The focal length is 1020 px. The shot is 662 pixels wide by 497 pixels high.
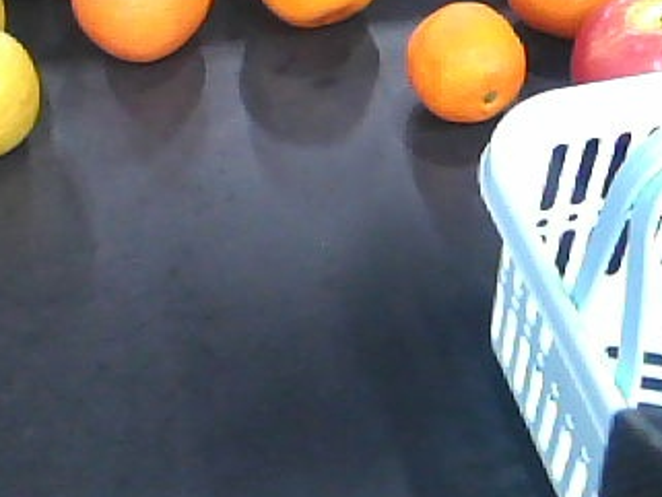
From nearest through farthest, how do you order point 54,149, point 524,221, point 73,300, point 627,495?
point 627,495, point 524,221, point 73,300, point 54,149

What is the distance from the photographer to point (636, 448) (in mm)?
111

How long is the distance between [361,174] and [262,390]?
0.168m

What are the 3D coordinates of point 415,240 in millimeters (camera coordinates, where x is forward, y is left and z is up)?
(604, -50, 5)

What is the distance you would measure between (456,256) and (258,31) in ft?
0.782

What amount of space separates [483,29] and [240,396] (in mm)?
271

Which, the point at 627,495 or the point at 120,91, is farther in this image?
the point at 120,91

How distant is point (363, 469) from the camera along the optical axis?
0.508 m

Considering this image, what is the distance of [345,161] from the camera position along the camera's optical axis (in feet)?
2.107

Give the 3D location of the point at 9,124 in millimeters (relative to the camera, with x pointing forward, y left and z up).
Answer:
(607, 194, 75)

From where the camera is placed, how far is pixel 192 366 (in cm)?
54.2

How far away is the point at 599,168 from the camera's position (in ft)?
1.598

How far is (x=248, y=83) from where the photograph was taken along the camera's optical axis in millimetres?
686

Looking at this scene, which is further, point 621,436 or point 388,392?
point 388,392

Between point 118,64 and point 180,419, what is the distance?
28.3cm

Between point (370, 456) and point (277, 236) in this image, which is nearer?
point (370, 456)

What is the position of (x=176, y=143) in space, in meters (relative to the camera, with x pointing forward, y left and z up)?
(0.648, 0.099, 0.067)

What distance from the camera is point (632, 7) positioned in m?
0.617

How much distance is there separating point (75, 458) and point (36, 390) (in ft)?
0.153

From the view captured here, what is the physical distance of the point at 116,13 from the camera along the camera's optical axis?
25.53 inches

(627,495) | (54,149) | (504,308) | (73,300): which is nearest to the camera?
(627,495)

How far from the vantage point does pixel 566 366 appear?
41.8 centimetres

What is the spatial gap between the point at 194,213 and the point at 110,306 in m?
0.082
